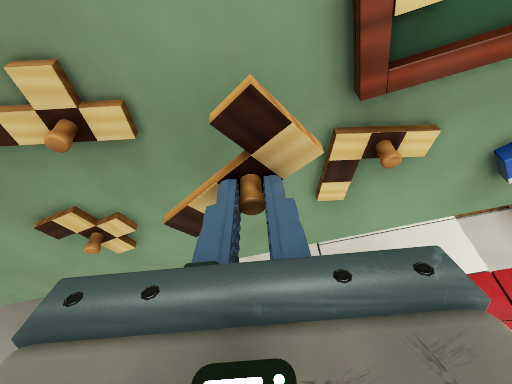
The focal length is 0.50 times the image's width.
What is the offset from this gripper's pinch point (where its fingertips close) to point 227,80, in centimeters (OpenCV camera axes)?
(-1.7, -7.8, 2.4)

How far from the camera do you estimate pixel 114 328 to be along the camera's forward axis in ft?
0.20

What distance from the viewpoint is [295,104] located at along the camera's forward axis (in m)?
0.21

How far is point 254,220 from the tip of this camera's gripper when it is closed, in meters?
0.16

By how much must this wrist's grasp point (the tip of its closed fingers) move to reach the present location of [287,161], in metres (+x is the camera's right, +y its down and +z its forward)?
(0.021, -0.017, -0.010)

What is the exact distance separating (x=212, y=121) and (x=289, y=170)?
2.17 inches

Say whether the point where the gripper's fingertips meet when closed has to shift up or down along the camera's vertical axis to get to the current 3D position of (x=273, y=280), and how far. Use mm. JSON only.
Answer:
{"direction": "down", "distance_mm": 23}

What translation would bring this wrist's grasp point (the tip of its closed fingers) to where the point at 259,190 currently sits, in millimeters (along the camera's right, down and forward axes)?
(5, -1, -10)

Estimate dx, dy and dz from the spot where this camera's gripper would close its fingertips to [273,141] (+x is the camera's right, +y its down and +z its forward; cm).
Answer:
(1.2, -2.7, -2.2)

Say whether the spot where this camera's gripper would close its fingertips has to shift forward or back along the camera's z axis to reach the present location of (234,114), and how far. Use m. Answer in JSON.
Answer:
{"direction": "back", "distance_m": 0.036}

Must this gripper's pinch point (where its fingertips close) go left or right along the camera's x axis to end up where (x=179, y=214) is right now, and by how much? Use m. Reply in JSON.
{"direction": "left", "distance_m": 0.050}

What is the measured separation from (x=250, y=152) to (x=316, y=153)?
1.47 inches

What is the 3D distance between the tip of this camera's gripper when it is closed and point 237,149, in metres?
0.08

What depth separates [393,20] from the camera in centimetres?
15.9

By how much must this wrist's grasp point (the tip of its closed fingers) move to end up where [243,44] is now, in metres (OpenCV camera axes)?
(-0.005, -0.094, 0.006)

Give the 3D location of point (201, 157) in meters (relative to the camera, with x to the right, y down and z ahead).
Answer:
(-0.049, -0.031, 0.241)

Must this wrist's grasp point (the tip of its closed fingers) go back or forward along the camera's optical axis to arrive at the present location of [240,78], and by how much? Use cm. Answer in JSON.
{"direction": "forward", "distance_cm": 2.3}

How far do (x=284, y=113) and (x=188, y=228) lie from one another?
4.51 inches

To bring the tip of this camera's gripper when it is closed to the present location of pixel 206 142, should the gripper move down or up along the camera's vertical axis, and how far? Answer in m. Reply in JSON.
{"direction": "up", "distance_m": 0.042}

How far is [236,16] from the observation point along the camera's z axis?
15.8 centimetres
